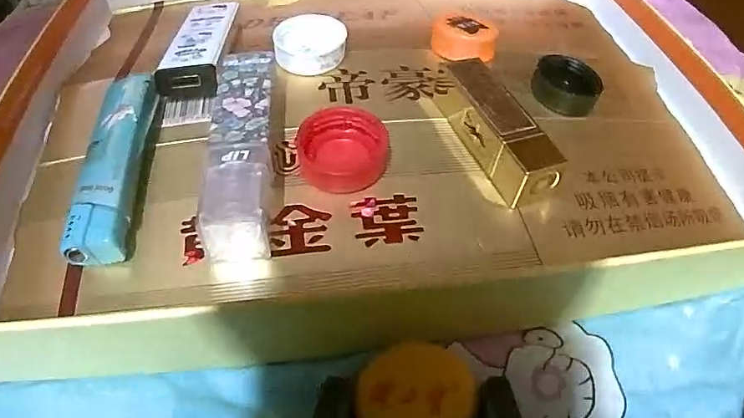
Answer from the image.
To reach the horizontal middle of the picture, the gold bar must slide left.
The answer for where the gold bar is vertically in the image relative to the orange-rimmed cardboard box at [446, 296] is up.
